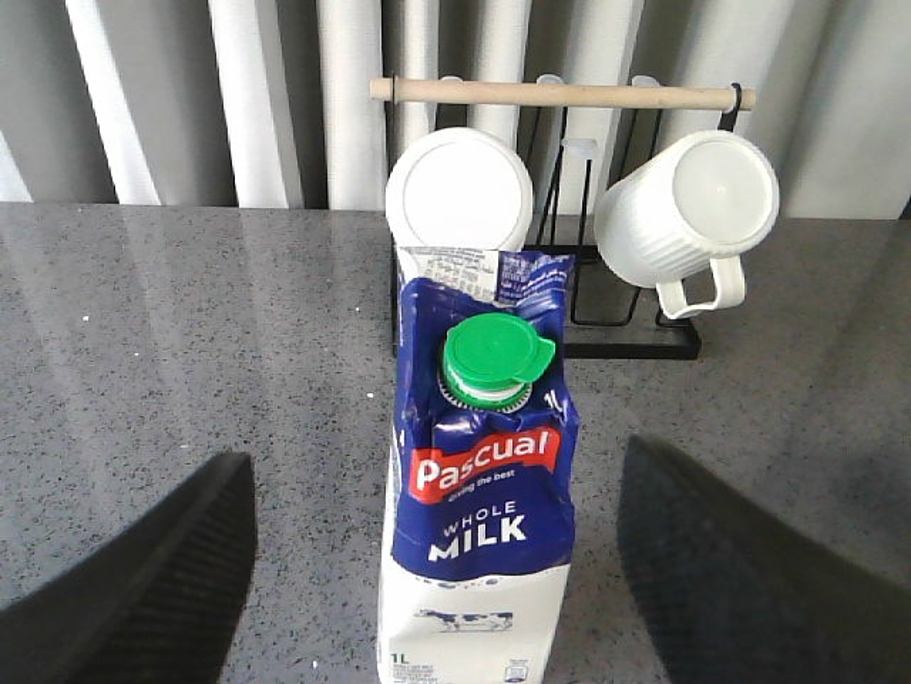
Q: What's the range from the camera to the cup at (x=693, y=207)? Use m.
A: 0.403 m
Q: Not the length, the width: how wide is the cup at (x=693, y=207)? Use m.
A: 0.111 m
